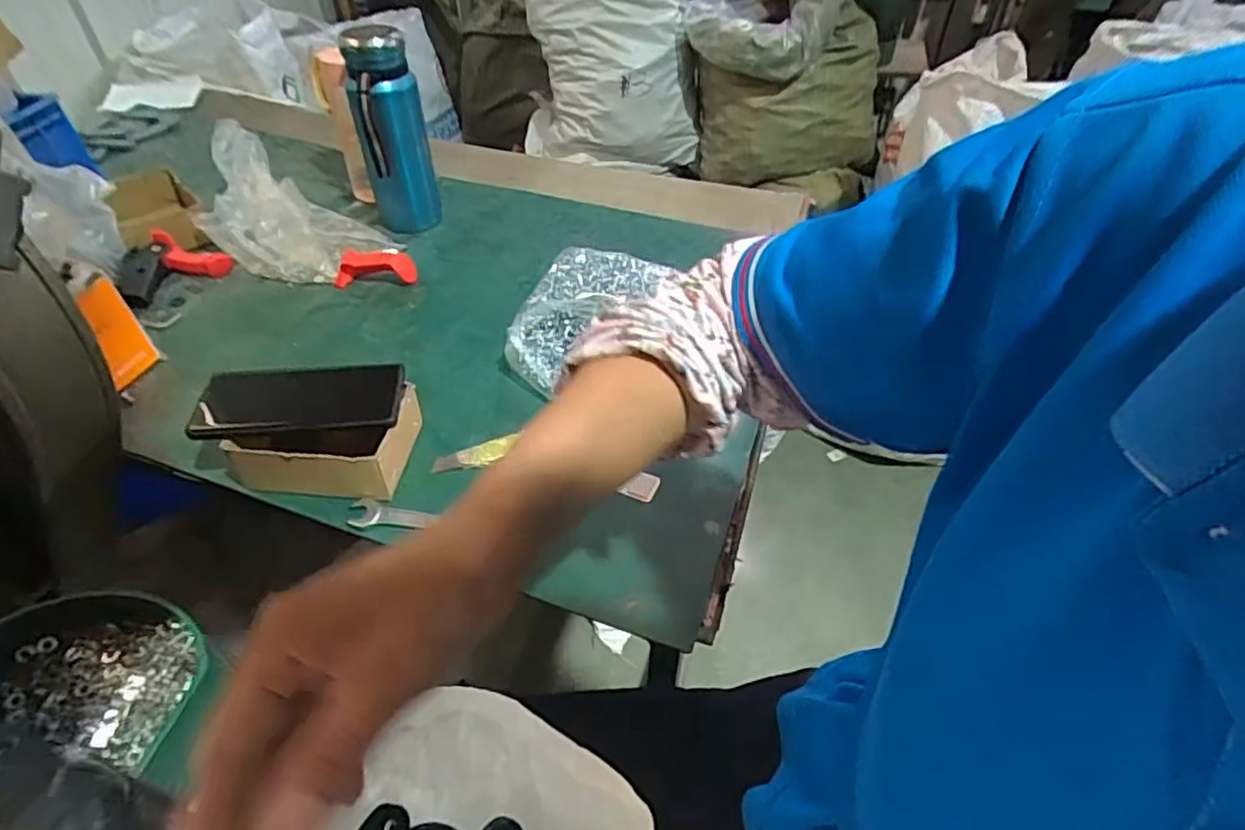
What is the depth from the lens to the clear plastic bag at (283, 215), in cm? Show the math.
Opposite edges: (219, 119), (390, 249)
Actual size across the line of sight ≈ 24.1 cm
Size in pixels = √((390 - 219)² + (249 - 119)²) = 215 px
Focal length ≈ 660 px
Distance from the camera = focal length × actual size / size in pixels = 660 × 24.1 / 215 = 74.0 cm
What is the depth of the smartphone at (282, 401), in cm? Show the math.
Opposite edges: (195, 409), (403, 394)
Actual size across the line of sight ≈ 16.7 cm
Size in pixels = √((403 - 195)² + (409 - 394)²) = 209 px
Distance from the camera = focal length × actual size / size in pixels = 660 × 16.7 / 209 = 52.7 cm
